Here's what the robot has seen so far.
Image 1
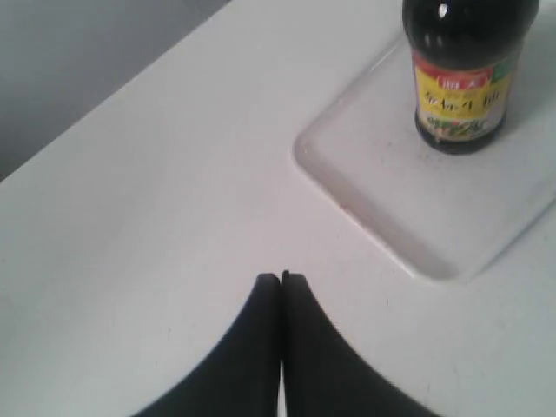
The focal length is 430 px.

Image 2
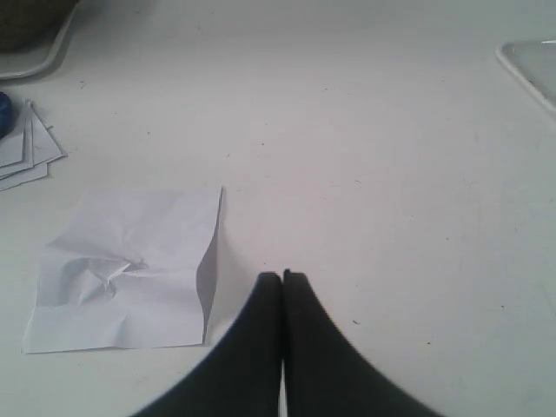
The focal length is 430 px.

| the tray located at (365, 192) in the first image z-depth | 0.37 m |
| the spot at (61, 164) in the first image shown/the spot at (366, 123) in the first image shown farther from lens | the spot at (61, 164) in the first image shown |
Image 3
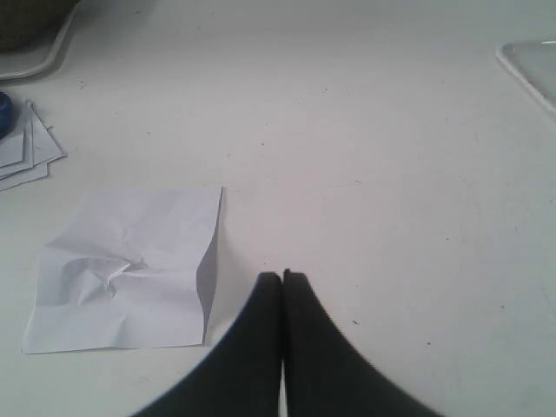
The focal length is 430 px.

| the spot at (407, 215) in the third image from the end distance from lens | 0.35 m |
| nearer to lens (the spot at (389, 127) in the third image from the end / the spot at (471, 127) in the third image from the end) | the spot at (471, 127) in the third image from the end |
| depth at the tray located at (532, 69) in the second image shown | 0.45 m |
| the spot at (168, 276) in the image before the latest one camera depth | 0.26 m |
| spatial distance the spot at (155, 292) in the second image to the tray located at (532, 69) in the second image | 0.43 m |
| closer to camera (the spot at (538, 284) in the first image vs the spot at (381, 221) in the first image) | the spot at (538, 284) in the first image |
